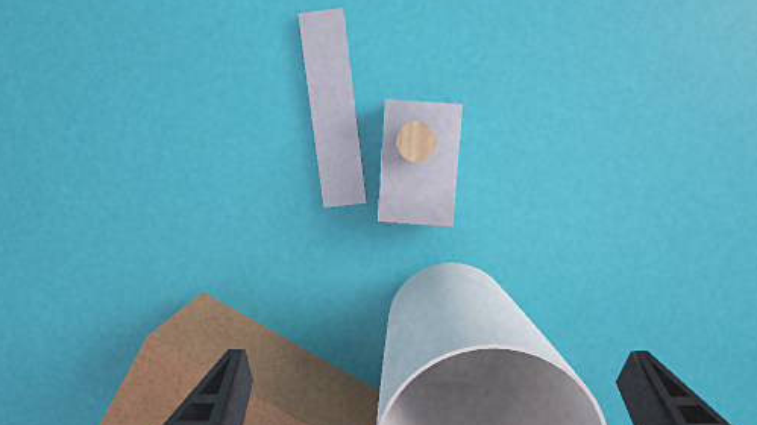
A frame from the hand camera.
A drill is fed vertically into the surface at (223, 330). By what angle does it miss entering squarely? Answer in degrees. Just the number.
90
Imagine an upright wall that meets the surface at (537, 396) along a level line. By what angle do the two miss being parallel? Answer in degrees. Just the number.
2
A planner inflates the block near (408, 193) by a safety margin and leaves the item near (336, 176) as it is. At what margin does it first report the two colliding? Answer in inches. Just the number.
0.3
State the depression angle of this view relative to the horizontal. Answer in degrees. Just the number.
81
